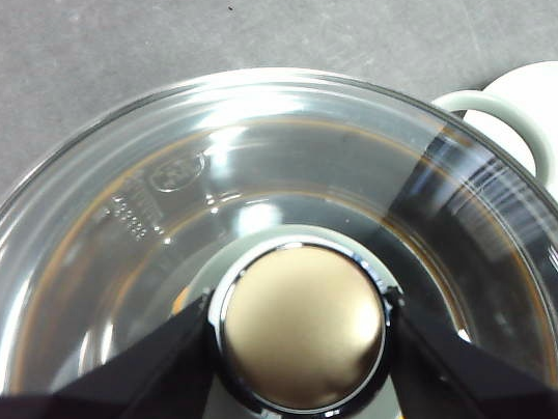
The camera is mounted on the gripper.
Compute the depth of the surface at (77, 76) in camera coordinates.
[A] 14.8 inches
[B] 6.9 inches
[A]
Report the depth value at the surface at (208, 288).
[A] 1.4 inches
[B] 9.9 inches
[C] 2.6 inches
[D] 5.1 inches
[D]
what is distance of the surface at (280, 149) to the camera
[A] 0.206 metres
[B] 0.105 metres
[A]
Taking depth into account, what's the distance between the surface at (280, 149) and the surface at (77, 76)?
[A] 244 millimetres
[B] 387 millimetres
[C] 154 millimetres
[A]
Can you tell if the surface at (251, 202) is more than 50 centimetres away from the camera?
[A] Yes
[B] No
[B]
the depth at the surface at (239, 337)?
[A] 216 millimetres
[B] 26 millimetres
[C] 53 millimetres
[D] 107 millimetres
[D]
